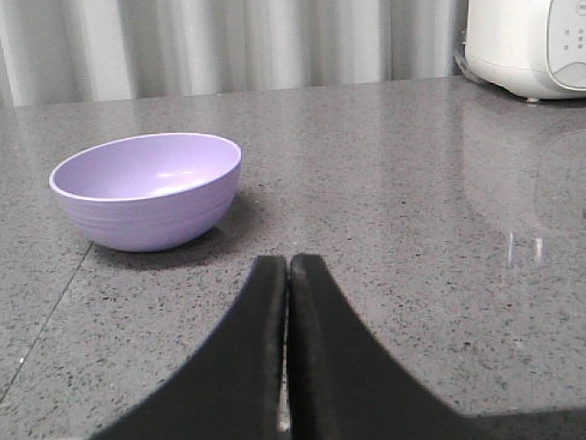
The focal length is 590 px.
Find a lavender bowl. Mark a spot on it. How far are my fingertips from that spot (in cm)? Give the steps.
Where the fingertips would meet: pixel (290, 298), depth: about 12.0 cm
Lavender bowl: pixel (158, 214), depth: about 37.7 cm
Ahead = object depth - fingertip depth = 37.7 - 12.0 = 25.7 cm
Right of the fingertips: about -8.3 cm
Down from the fingertips: about 1.0 cm
Total distance = sqrt(ahead^2 + right^2 + down^2) = sqrt(25.7^2 + (-8.3)^2 + 1.0^2) = 27.0 cm
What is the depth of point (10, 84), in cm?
86.7
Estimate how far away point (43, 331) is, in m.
0.345
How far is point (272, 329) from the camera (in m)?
0.088
